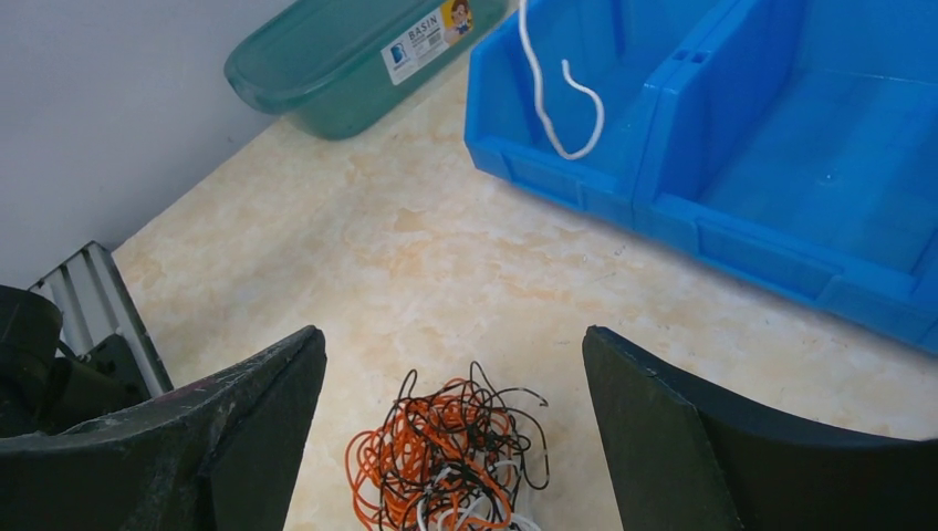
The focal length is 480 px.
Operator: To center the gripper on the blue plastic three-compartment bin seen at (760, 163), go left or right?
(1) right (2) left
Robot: 1
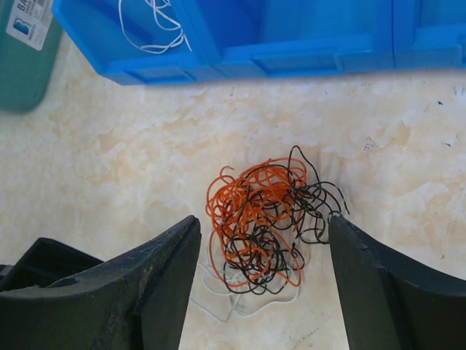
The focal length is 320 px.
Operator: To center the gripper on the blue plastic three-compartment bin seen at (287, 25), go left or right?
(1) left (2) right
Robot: 2
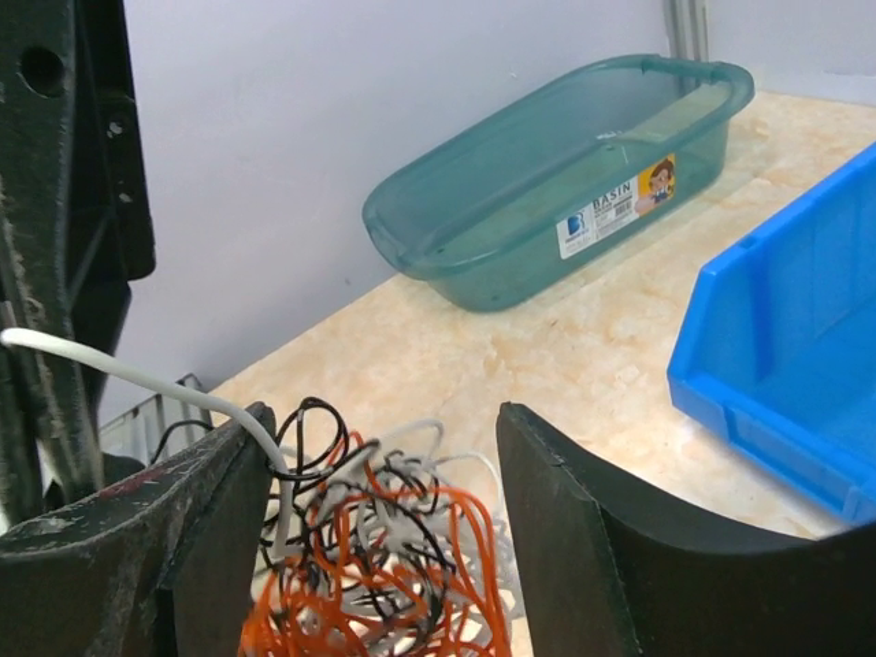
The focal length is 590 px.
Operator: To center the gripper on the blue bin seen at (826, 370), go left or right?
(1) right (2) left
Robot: 1
